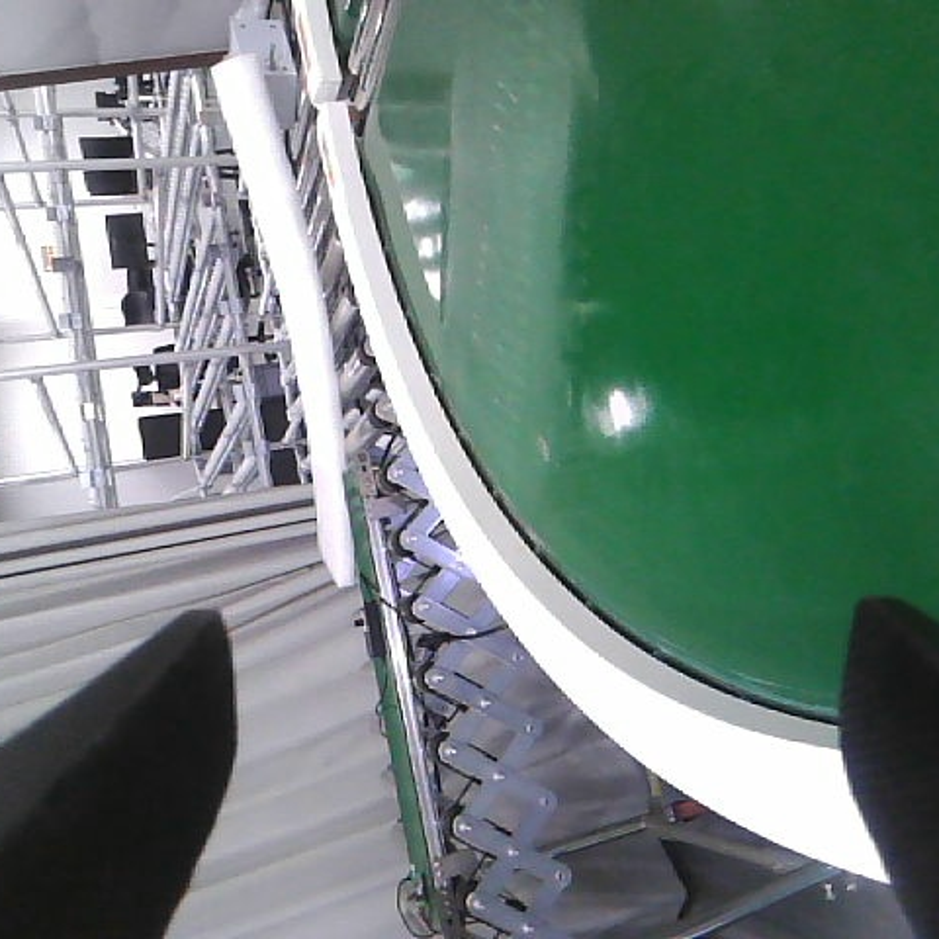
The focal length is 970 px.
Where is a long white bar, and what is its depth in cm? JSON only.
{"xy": [304, 333], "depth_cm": 181.1}
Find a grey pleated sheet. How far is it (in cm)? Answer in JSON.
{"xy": [159, 558], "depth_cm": 208.6}
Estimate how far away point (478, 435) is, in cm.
99.6
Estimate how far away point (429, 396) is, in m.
1.098
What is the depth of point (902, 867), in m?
0.111
